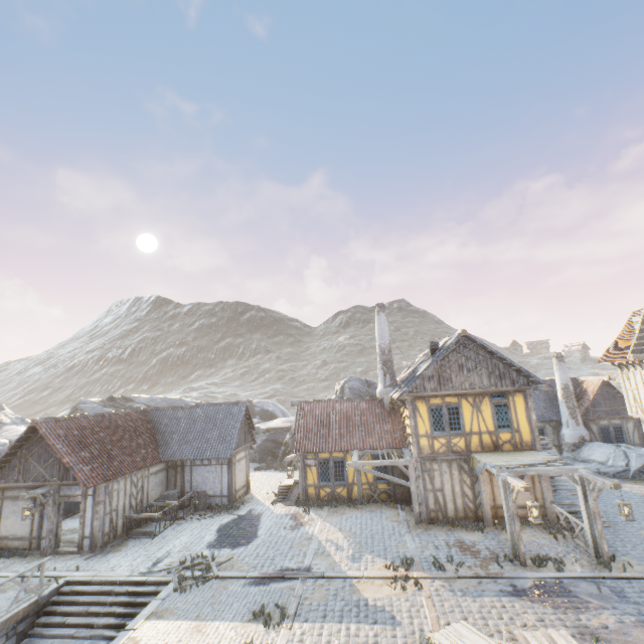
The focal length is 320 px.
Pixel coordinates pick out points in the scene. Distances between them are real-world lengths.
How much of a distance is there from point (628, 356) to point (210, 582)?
790 inches

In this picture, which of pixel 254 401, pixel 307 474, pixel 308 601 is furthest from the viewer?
pixel 254 401

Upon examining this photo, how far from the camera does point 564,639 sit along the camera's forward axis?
781 cm

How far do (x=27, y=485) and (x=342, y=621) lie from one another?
15661mm

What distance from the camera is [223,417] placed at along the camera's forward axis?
21141mm

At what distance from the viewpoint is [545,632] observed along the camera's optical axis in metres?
8.01

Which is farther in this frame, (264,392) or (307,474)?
(264,392)

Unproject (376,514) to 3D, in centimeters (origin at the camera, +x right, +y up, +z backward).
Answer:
(284, -1000, -1670)

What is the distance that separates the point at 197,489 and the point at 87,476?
6.69 m

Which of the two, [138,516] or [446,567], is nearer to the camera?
[446,567]

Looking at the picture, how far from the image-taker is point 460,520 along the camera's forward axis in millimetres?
14773

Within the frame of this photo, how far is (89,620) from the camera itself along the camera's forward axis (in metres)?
11.1

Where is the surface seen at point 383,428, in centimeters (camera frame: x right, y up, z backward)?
(380, -652, -1977)

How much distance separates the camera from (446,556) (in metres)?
12.3

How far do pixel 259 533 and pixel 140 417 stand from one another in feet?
38.1

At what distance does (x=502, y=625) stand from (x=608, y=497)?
520 inches

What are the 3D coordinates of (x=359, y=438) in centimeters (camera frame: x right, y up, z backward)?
(228, -702, -1944)

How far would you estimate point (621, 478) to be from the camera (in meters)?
19.8

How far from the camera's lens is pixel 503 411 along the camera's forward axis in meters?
15.7

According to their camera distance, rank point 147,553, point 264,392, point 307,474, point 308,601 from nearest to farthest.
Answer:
1. point 308,601
2. point 147,553
3. point 307,474
4. point 264,392

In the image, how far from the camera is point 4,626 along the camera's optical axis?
1025cm

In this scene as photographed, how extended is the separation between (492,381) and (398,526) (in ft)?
27.0
